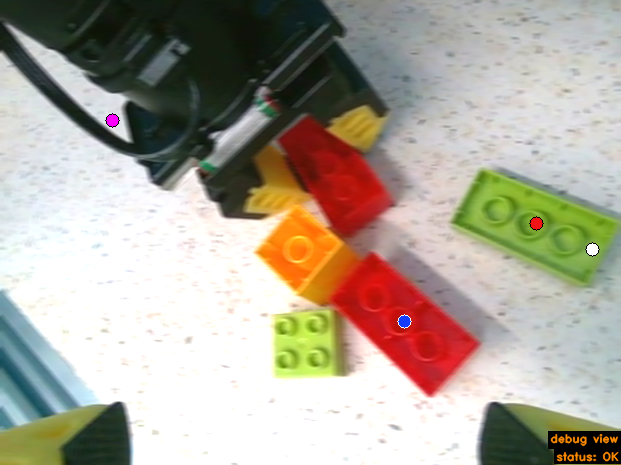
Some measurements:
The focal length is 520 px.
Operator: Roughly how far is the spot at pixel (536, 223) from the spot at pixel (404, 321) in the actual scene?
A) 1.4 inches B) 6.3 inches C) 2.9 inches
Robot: C) 2.9 inches
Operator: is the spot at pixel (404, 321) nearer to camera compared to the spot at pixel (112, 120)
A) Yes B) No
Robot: A) Yes
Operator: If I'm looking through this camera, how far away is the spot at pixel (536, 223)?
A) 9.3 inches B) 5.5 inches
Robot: A) 9.3 inches
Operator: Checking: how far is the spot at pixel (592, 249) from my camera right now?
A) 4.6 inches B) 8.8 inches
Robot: B) 8.8 inches
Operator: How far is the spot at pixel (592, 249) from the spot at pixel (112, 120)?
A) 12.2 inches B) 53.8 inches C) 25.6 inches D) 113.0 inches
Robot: A) 12.2 inches
